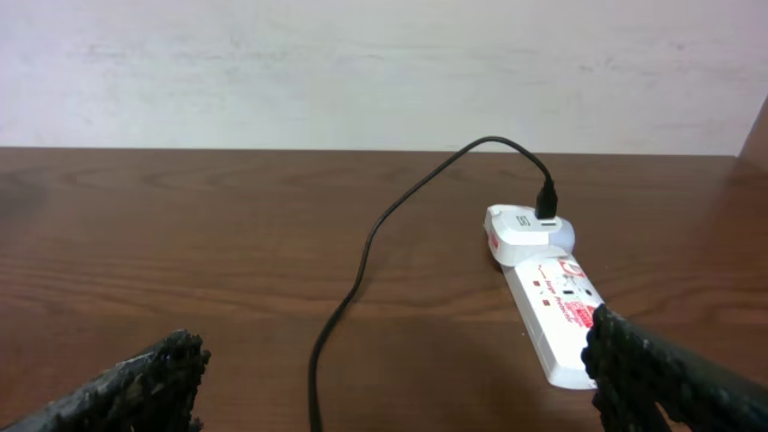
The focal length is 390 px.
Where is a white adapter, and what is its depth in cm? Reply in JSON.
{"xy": [558, 300], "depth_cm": 30.7}
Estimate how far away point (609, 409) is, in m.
0.085
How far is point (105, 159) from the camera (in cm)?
58.8
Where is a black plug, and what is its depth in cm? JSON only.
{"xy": [547, 196], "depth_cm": 34.0}
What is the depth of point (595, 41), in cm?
53.5
